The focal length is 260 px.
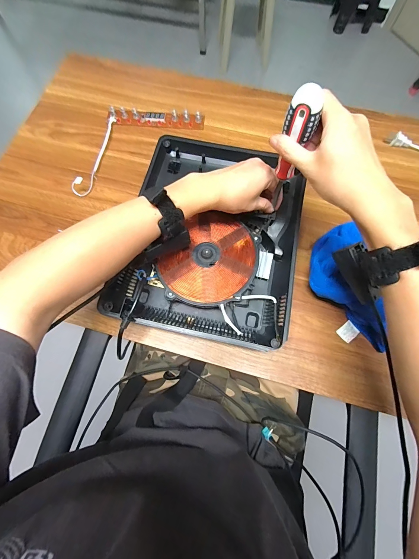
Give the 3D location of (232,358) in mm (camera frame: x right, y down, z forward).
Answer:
(35, 124, 412)

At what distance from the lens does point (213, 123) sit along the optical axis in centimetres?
57.0

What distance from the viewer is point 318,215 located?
1.629 feet

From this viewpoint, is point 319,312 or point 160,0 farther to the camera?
point 160,0

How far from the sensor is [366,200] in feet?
0.843

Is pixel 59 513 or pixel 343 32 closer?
pixel 59 513

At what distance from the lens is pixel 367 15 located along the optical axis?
1890 millimetres

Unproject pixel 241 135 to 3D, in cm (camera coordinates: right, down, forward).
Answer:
(6.9, -30.7, 56.2)

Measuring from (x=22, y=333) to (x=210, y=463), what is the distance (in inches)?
11.65

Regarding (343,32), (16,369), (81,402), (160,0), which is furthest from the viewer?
(343,32)

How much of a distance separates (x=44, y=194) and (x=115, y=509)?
20.38 inches

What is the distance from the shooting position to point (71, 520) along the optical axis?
22.3cm

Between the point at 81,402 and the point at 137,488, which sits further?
the point at 81,402

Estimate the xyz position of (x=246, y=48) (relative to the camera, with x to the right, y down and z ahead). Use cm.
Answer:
(25.4, -158.3, 180.7)

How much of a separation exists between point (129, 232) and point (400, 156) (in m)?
0.591

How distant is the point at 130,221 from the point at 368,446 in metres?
0.524

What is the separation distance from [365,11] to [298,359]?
2.683m

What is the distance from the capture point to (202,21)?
162.7 cm

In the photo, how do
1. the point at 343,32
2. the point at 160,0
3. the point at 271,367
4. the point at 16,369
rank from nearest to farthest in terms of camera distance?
1. the point at 16,369
2. the point at 271,367
3. the point at 160,0
4. the point at 343,32

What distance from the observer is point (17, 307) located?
0.774ft

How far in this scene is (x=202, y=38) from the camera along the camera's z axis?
1.682 meters

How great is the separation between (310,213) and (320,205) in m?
0.026

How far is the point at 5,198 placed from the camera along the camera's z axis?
1.656 ft
